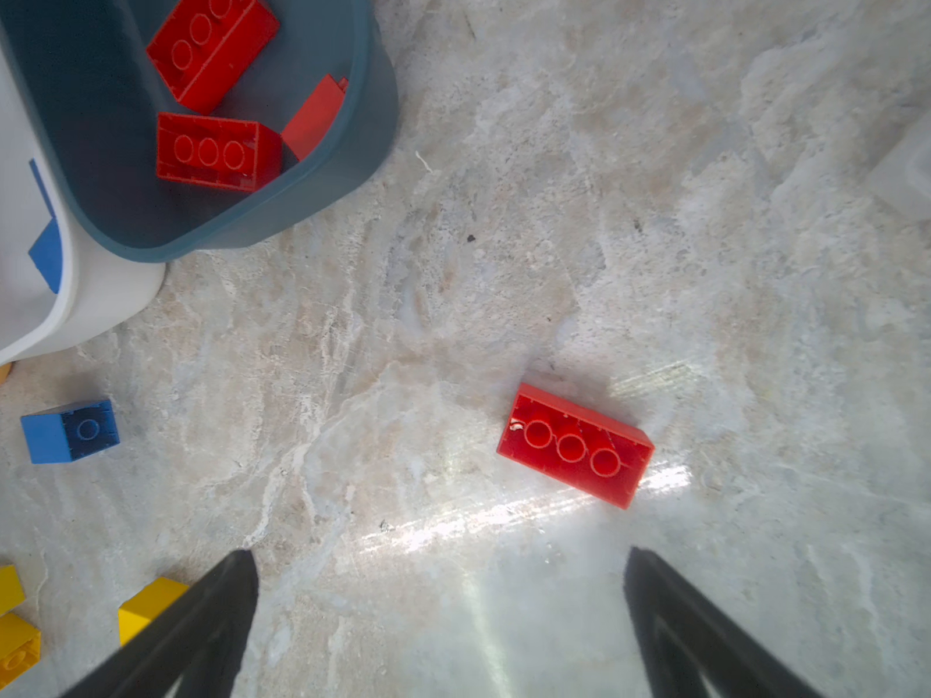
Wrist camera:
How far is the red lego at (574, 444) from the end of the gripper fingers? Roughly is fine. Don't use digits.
One hundred thirteen millimetres.
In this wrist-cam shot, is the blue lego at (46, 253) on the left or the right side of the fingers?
Left.
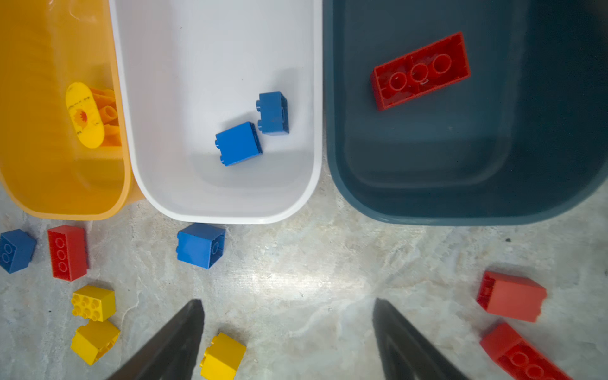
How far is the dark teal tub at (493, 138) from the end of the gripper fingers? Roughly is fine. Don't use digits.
Two hundred sixteen millimetres.
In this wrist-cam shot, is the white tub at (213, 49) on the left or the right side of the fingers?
Left.
